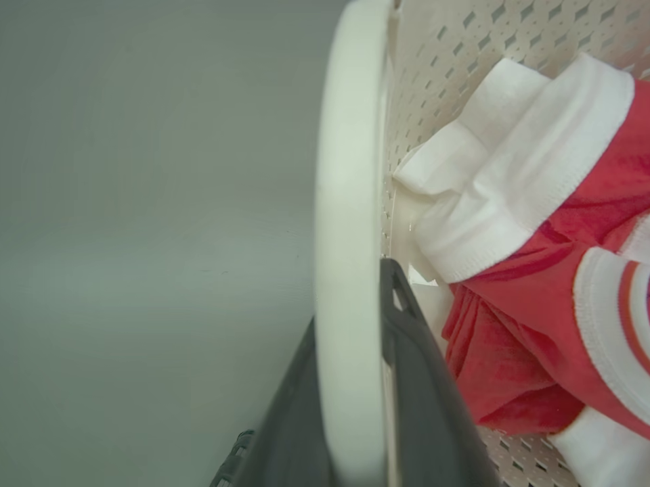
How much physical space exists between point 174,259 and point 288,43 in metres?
0.284

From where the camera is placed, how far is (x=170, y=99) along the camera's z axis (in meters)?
0.400

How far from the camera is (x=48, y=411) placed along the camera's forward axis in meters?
0.362

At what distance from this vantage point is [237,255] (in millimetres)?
379

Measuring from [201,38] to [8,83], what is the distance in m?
0.227

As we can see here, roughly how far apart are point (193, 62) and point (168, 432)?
41.5cm

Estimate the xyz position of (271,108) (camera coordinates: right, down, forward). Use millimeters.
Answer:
(-60, -157, 398)

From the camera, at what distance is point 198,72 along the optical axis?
0.403 metres

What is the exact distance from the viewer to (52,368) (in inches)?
14.47

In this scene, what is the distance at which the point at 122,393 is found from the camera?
1.188 feet

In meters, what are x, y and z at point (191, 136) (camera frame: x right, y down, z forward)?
(-0.149, -0.121, 0.395)

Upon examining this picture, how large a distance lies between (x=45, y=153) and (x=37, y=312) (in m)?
0.177

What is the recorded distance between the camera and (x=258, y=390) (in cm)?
36.2

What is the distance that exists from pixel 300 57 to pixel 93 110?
0.798 ft

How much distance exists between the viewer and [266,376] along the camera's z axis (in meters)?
0.363

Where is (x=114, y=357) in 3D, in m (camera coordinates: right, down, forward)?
(-0.223, 0.122, 0.367)

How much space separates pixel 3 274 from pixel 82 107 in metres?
0.204

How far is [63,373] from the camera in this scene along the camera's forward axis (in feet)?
1.202
